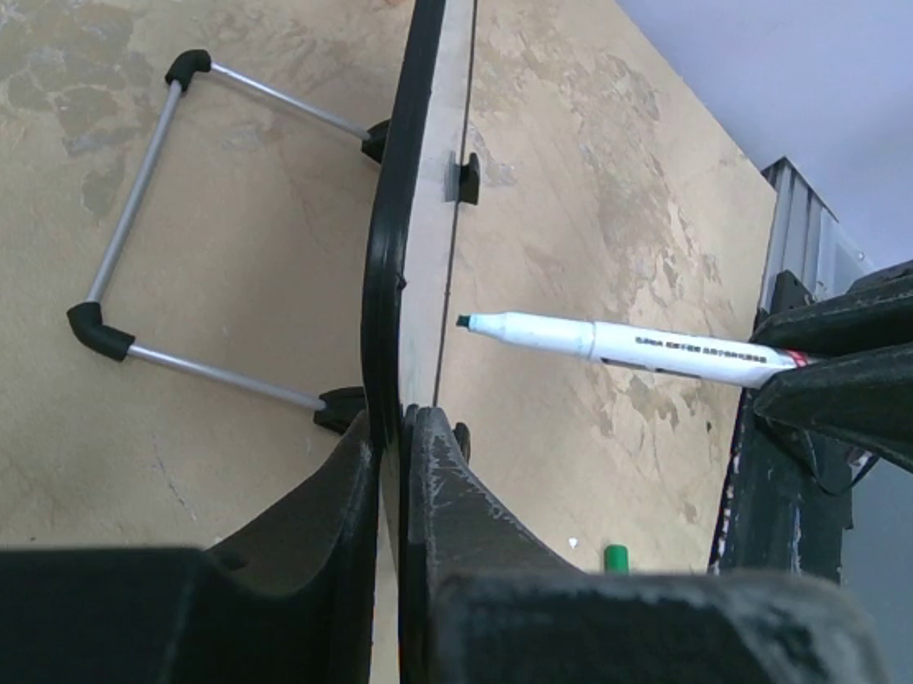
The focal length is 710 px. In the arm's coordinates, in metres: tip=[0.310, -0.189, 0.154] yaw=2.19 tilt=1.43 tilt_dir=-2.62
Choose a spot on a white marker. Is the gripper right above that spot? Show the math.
White marker: pixel (648, 349)
Going straight down, the gripper lands at: (193, 559)
Gap right in the picture: about 0.049 m
Gap up in the picture: about 0.021 m
Picture right, in the arm's axes = (cos(yaw), sin(yaw)) = (cos(2.19), sin(2.19)) = (-0.580, 0.814)
Picture up, in the arm's axes = (-sin(yaw), cos(yaw)) = (-0.814, -0.580)
Move = gap right * picture right + gap up * picture up = 0.049 * (-0.580, 0.814) + 0.021 * (-0.814, -0.580) = (-0.046, 0.028) m
New position = tip + move = (0.310, -0.189) + (-0.046, 0.028) = (0.264, -0.161) m
Length of the move = sqrt((-0.046)^2 + 0.028^2) = 0.054 m
Lined up (within 0.02 m)? 0.054 >= 0.02, so no
